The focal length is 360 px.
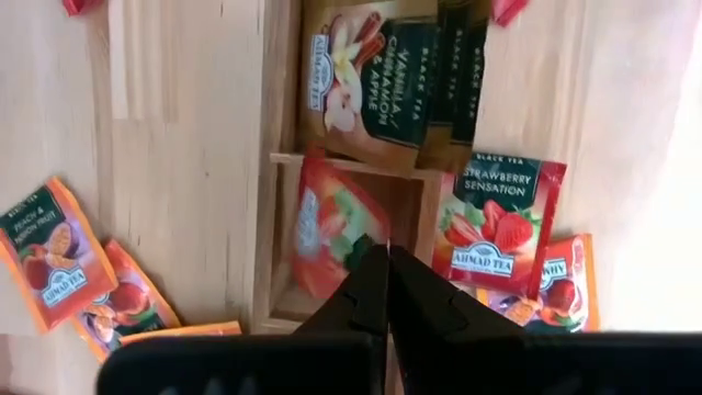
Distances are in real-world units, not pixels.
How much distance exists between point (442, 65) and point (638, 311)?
19.1 cm

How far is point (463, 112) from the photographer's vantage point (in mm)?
127

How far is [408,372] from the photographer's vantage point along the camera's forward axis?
0.261 ft

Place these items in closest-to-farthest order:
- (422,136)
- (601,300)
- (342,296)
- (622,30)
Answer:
1. (342,296)
2. (422,136)
3. (622,30)
4. (601,300)

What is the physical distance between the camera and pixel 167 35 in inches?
7.71

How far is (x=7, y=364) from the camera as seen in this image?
235mm

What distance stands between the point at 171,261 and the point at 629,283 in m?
0.270

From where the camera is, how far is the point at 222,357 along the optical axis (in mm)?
35

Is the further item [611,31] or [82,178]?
[82,178]

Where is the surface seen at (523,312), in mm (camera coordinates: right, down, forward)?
(95, 65, 204)

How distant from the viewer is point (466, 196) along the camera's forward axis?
0.195m

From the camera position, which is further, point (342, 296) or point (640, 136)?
point (640, 136)

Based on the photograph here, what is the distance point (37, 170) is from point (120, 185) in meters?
0.052

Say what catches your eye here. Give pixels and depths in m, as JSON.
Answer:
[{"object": "strawberry sachet", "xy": [493, 224], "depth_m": 0.194}]

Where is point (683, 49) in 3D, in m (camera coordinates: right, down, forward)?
(0.167, -0.076, 0.181)

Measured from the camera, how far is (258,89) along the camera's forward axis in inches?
7.77

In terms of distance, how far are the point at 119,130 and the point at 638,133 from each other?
0.290 metres

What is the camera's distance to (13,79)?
205 mm
